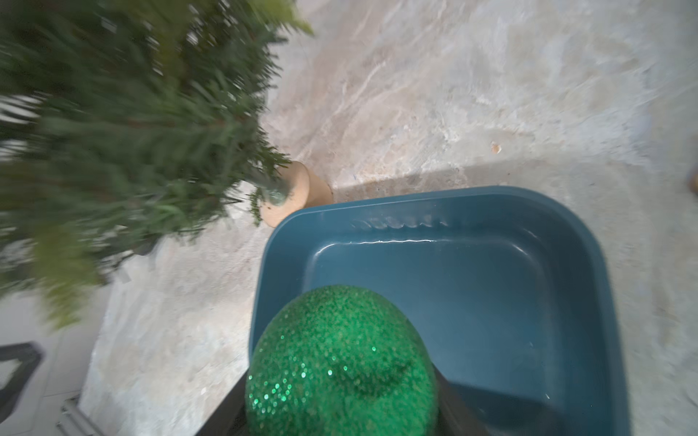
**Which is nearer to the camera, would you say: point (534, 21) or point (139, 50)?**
point (139, 50)

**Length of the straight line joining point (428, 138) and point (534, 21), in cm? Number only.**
13.5

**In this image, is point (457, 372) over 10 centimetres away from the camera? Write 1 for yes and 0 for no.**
1

